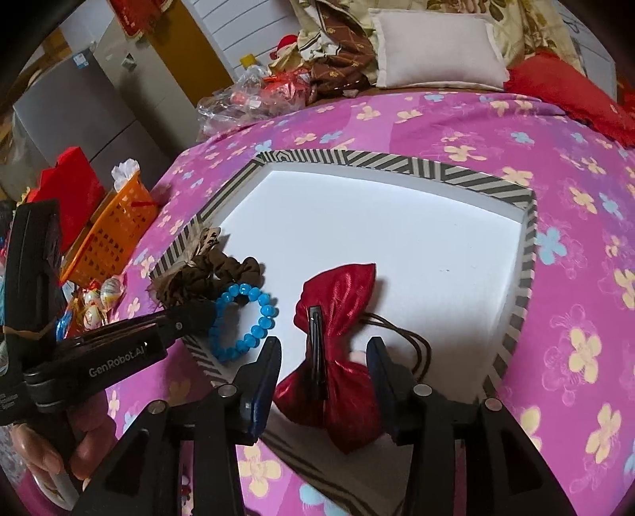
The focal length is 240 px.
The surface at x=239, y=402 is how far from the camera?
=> I'd estimate 7.4 cm.
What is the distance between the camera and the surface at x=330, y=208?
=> 23.5 cm from the camera.
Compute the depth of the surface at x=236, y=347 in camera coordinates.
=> 17.8 cm, roughly.
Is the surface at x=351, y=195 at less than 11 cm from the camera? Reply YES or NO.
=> NO
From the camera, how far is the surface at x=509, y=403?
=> 9.7 cm or so.
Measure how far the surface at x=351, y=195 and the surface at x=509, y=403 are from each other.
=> roughly 22.4 cm
